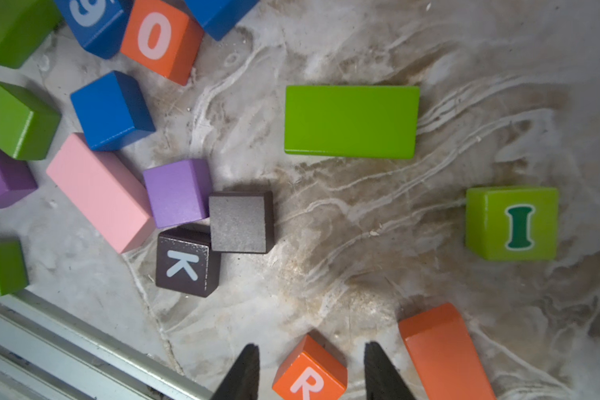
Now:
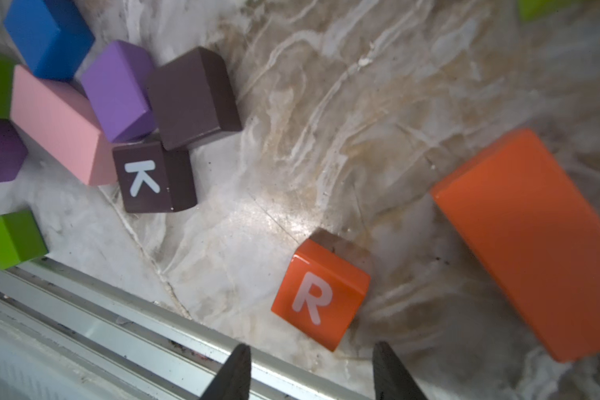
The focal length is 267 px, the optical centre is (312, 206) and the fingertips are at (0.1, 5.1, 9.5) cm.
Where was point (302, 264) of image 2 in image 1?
[306, 360]
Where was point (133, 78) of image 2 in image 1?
[197, 189]
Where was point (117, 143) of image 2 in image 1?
[164, 230]
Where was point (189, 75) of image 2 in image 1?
[251, 209]
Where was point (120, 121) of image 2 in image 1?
[175, 218]
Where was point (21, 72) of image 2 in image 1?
[74, 141]
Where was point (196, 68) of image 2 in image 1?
[258, 207]
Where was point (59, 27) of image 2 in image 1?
[134, 125]
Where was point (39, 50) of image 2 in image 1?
[107, 135]
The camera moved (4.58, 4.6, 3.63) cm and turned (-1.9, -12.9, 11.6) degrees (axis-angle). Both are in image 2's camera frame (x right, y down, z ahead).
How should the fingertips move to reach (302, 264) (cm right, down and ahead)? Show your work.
Same point in image 1: (306, 360)
Lens distortion: small
With the camera's turn undone = (306, 360) rotated by (1.9, 12.9, -11.6) degrees = (397, 345)
Disparity in x = 397 - 302 = 95 px
Pixels from centre = 397 - 312 = 85 px
Depth = (focal length · move right - pixels from centre · move ahead) / disparity = (267 · 4.58 - 85 · 3.63) / 95 = (1222.86 - 308.55) / 95 = 914.31 / 95 = 9.6 cm
Right of the camera ≈ -0.4 cm
Down from the camera ≈ 1.9 cm
Offset = (right, down, depth) - fingertips = (-0.4, 1.9, 9.6) - (0.1, 5.1, 9.5) = (-0.5, -3.2, 0.1) cm
Would closing now pinch that exact spot? no
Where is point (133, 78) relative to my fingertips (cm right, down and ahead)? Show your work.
Same point in image 1: (197, 189)
Lens distortion: small
With the camera's turn undone = (197, 189) rotated by (1.9, 12.9, -11.6) degrees = (261, 198)
Disparity in x = 261 - 133 = 128 px
Pixels from centre = 261 - 312 = -51 px
Depth = (focal length · move right - pixels from centre · move ahead) / disparity = (267 · 4.58 - (-51) · 3.63) / 128 = (1222.86 - (-185.13)) / 128 = 1407.99 / 128 = 11.0 cm
Right of the camera ≈ -7.5 cm
Down from the camera ≈ -4.9 cm
Offset = (right, down, depth) - fingertips = (-7.5, -4.9, 11.0) - (0.1, 5.1, 9.5) = (-7.6, -10.0, 1.5) cm
Would closing now pinch that exact spot? no
